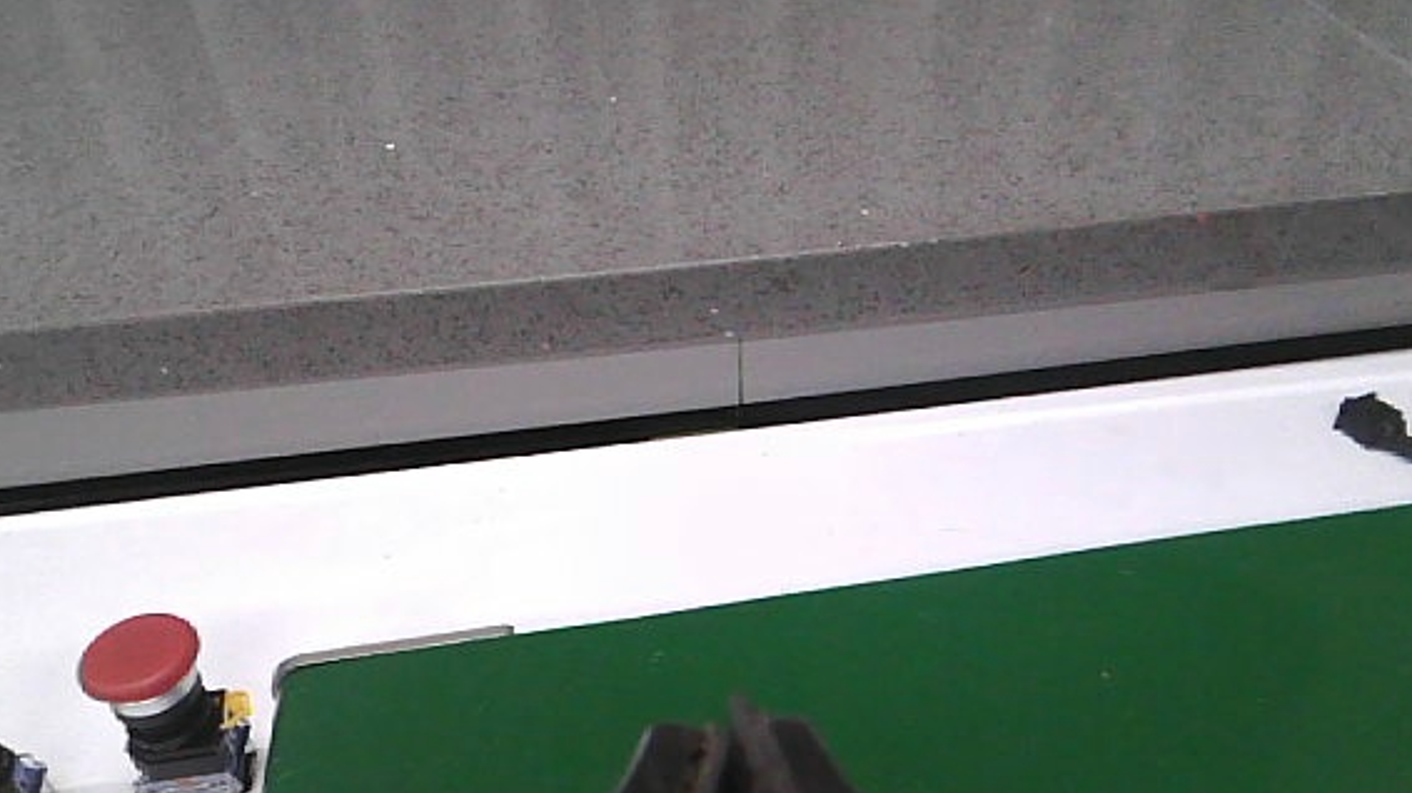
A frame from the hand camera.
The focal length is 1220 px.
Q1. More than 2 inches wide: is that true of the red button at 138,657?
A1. no

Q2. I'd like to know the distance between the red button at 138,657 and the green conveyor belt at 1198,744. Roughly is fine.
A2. approximately 13 inches

